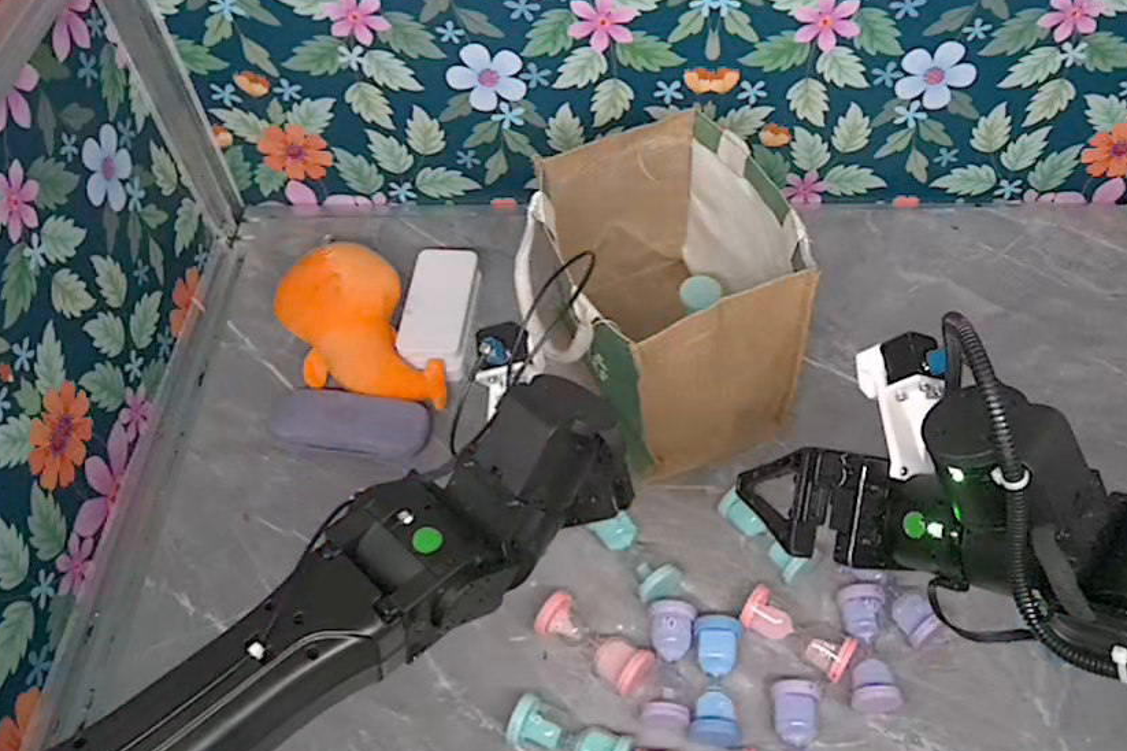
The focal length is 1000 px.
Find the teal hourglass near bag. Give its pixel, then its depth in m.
(659, 583), 0.894 m
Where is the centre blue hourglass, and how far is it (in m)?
(716, 636), 0.877 m
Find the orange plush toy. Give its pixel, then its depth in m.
(340, 300), 1.052 m
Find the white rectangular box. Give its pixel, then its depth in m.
(444, 288), 1.086 m
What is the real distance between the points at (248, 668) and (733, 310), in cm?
49.6
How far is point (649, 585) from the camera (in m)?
0.89
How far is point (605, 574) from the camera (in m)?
0.94
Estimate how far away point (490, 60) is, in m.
1.10
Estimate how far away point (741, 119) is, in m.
1.16
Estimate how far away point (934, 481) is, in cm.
60.0
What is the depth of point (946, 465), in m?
0.51
